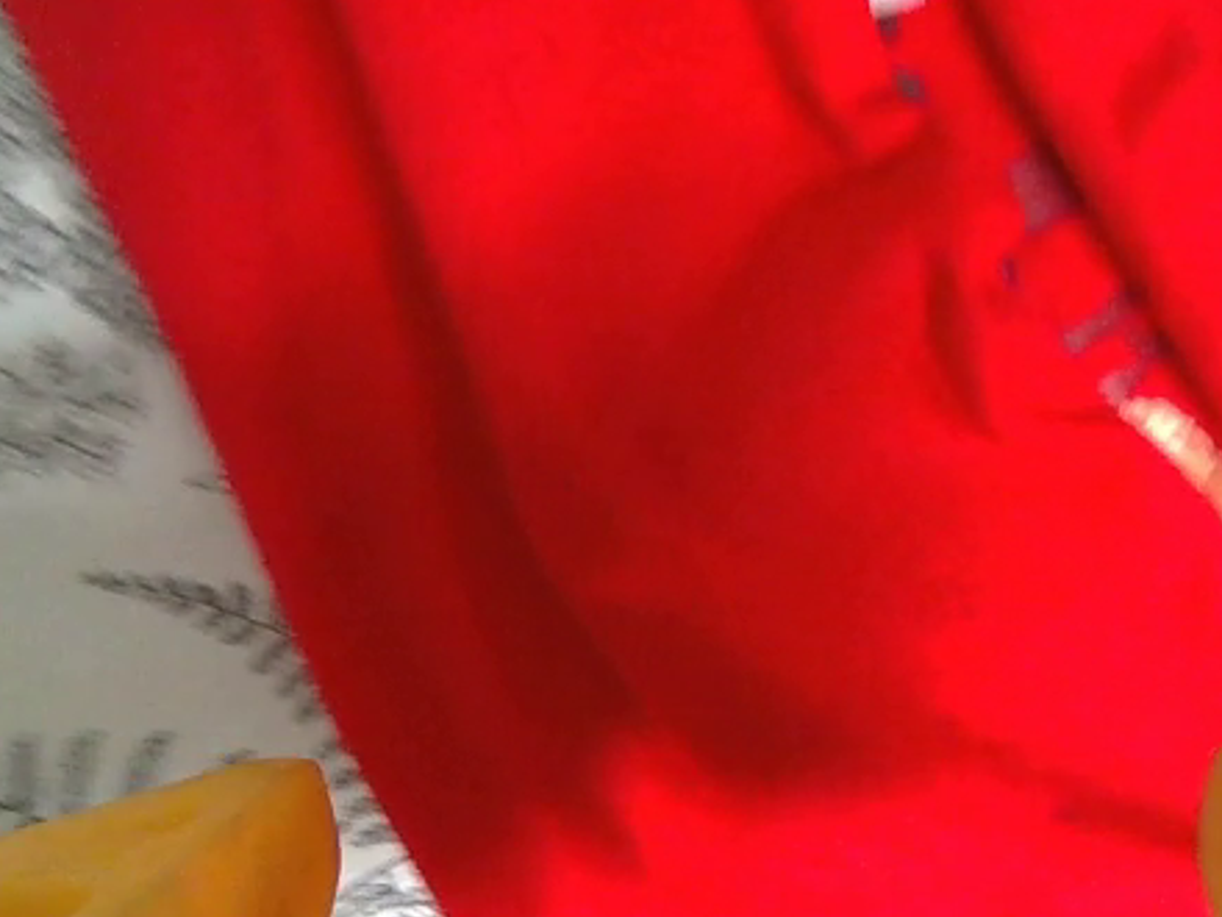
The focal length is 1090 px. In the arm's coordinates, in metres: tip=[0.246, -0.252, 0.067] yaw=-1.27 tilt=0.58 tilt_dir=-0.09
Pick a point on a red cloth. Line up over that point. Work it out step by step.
Red cloth: at (787, 679)
Spot straight below the gripper: (678, 702)
Offset right in the picture ≈ 0.014 m
Offset up in the picture ≈ 0.002 m
Picture right, in the arm's axes = (cos(yaw), sin(yaw)) = (cos(-1.27), sin(-1.27)) = (0.296, -0.955)
Picture up, in the arm's axes = (-sin(yaw), cos(yaw)) = (0.955, 0.296)
Move = offset right × picture right + offset up × picture up = 0.014 × (0.296, -0.955) + 0.002 × (0.955, 0.296) = (0.006, -0.013) m
Goal = tip + move = (0.246, -0.252) + (0.006, -0.013) = (0.252, -0.265) m
Distance to move = √(0.006² + (-0.013)²) = 0.014 m
Lined up before moving (within 0.02 m)? 0.014 < 0.02, so yes
